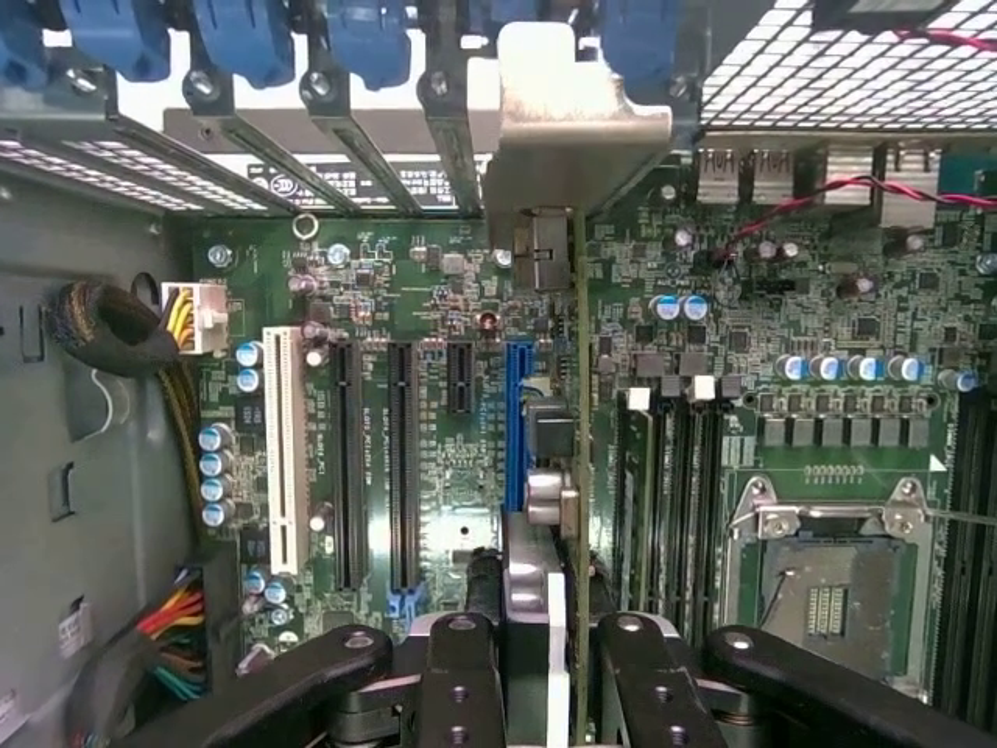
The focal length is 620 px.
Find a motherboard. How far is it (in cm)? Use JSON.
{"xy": [764, 396], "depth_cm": 21.9}
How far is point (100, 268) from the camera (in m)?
0.176
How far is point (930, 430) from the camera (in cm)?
22.1
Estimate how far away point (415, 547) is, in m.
0.223
